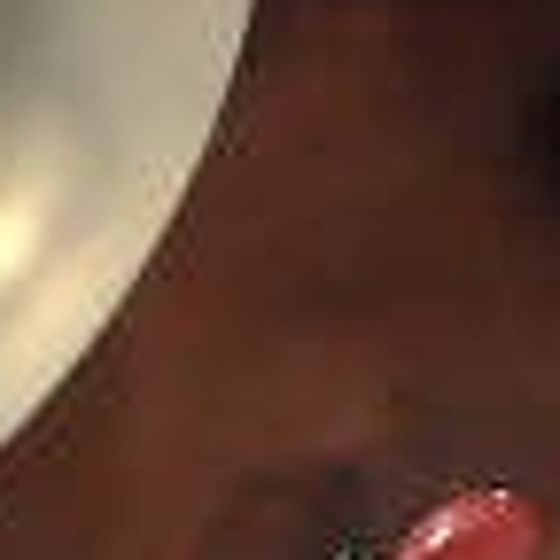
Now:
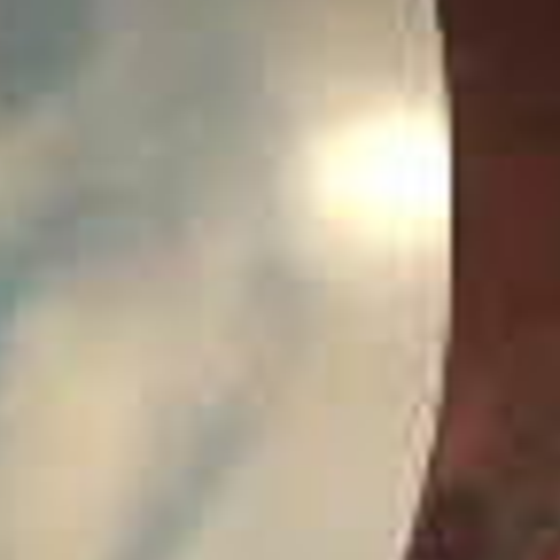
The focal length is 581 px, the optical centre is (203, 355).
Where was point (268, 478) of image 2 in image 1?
[152, 4]
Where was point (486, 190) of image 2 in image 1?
[407, 199]
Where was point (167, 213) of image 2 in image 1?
out of view
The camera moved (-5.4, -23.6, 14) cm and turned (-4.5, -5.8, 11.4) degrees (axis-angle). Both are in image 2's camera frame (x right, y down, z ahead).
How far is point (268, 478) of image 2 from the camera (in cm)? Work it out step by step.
Same point in image 1: (152, 4)
Lens distortion: too large to triangulate
Depth by eye ≈ 13.4 cm
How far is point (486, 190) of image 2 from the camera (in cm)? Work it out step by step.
Same point in image 1: (407, 199)
Lens distortion: too large to triangulate
Depth by eye ≈ 108.0 cm
